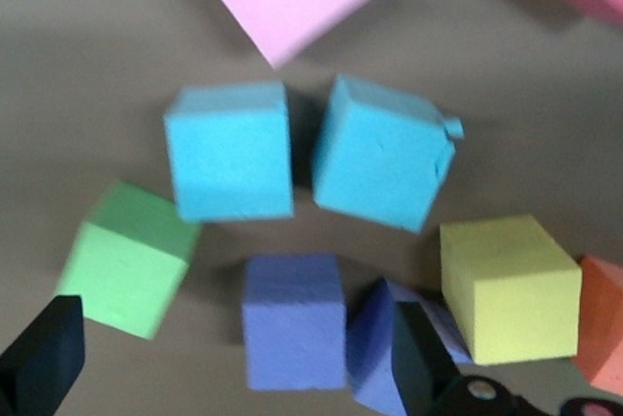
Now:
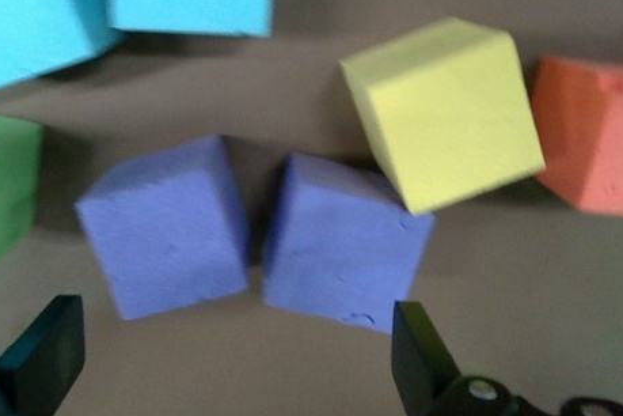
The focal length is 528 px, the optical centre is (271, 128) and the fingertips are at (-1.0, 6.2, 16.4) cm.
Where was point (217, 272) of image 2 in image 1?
[329, 372]
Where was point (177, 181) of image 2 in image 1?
[320, 306]
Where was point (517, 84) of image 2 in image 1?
[575, 301]
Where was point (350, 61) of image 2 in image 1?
[448, 228]
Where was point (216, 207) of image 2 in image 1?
[342, 329]
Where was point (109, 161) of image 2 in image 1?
[246, 252]
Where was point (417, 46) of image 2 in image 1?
[504, 237]
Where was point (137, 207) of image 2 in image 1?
[286, 317]
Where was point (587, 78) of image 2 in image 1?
[619, 294]
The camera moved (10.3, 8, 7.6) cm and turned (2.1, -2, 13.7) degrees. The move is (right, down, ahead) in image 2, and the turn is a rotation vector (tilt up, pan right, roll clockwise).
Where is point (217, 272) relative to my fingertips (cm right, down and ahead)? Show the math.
Match in image 1: (329, 372)
Lens distortion: small
Without the rotation = (329, 372) rotated by (-2.1, 2, -13.7) degrees = (409, 374)
Disparity in x = 409 − 217 = 192 px
Pixels from centre = 409 − 271 = 138 px
Depth = (focal length × move right − pixels from centre × move ahead) ÷ disparity = (528 × 10.3 − 138 × 7.6) ÷ 192 = (5438.4 − 1048.8) ÷ 192 = 4389.6 ÷ 192 = 22.9 cm
Right of the camera = (x − centre x) × depth ÷ focal length = (217 − 271) × 22.9 ÷ 528 = -2.3 cm
Down from the camera = (y − centre y) × depth ÷ focal length = (272 − 128) × 22.9 ÷ 528 = 6.2 cm
Offset = (right, down, depth) − fingertips = (-2.3, 6.2, 22.9) − (-1.0, 6.2, 16.4) = (-1.3, 0.0, 6.5) cm
Would the fingertips close on that exact spot? no
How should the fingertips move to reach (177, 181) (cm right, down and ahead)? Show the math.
Match in image 1: (320, 306)
Lens distortion: small
Without the rotation = (320, 306) rotated by (-2.1, 2, -13.7) degrees = (383, 309)
Disparity in x = 383 − 177 = 206 px
Pixels from centre = 383 − 271 = 112 px
Depth = (focal length × move right − pixels from centre × move ahead) ÷ disparity = (528 × 10.3 − 112 × 7.6) ÷ 206 = (5438.4 − 851.2) ÷ 206 = 4587.2 ÷ 206 = 22.3 cm
Right of the camera = (x − centre x) × depth ÷ focal length = (177 − 271) × 22.3 ÷ 528 = -4.0 cm
Down from the camera = (y − centre y) × depth ÷ focal length = (181 − 128) × 22.3 ÷ 528 = 2.2 cm
Offset = (right, down, depth) − fingertips = (-4.0, 2.2, 22.3) − (-1.0, 6.2, 16.4) = (-3.0, -4.0, 5.9) cm
Would the fingertips close on that exact spot? no
